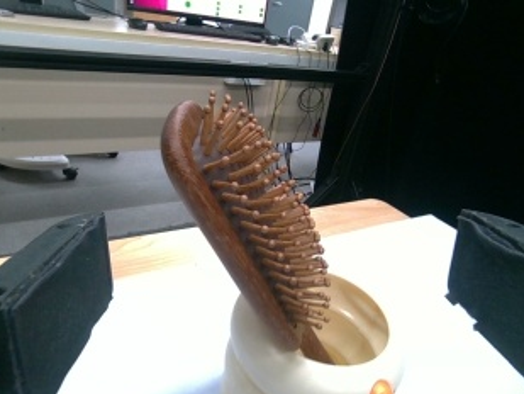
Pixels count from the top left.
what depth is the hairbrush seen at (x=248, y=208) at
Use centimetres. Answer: The range from the camera to the hairbrush seen at (x=248, y=208) is 14.5 centimetres.
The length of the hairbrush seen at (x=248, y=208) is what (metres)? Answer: Measured along its longest side, the hairbrush seen at (x=248, y=208) is about 0.121 metres.
